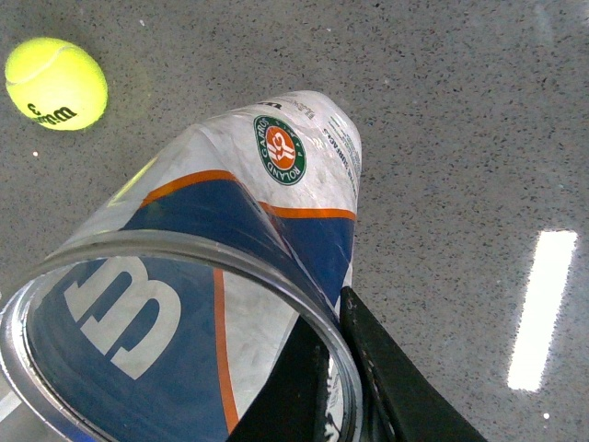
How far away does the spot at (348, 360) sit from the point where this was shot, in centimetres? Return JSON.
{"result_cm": 7.5}
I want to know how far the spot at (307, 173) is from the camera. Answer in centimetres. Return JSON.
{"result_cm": 13.2}
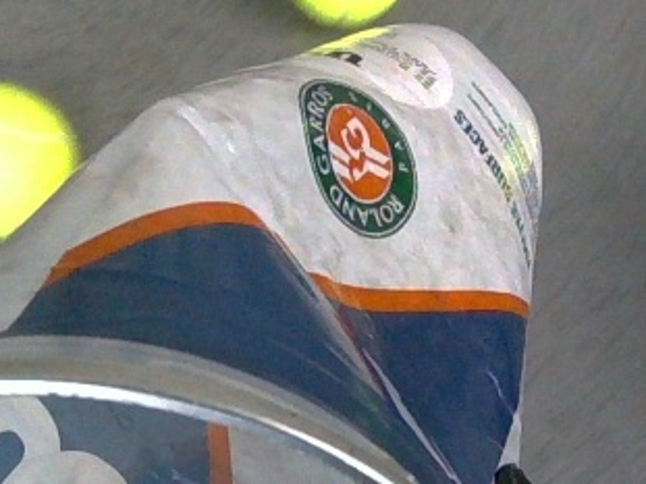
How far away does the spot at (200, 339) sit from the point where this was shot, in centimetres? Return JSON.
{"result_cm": 7.0}
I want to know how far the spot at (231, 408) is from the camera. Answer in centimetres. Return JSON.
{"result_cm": 6.3}
